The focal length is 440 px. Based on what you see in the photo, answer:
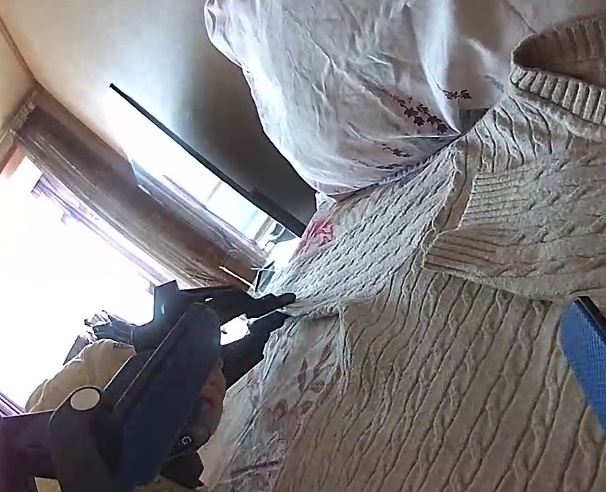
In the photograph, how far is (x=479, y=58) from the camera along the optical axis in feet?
0.78

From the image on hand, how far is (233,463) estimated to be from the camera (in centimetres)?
39.1

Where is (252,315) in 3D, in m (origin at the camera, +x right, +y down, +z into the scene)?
(-0.056, 0.074, 0.465)

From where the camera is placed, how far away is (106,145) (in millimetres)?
3127

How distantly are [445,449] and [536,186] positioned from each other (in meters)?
0.15

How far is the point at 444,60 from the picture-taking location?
252 millimetres

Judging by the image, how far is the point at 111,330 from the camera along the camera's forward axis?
4.19 meters

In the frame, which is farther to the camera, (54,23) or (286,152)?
(54,23)

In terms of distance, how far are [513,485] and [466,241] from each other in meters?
0.16

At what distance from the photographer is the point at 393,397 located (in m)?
0.24

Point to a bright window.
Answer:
[1, 289]

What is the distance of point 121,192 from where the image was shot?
3145mm

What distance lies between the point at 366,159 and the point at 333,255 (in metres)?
0.12

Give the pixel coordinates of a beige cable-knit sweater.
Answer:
[534, 431]

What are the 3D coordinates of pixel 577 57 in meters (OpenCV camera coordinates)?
(0.147, -0.101, 0.188)

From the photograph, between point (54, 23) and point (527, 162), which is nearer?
point (527, 162)

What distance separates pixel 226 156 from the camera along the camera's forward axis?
3.565 feet

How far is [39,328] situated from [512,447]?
185.18 inches

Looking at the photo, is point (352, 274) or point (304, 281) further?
point (304, 281)
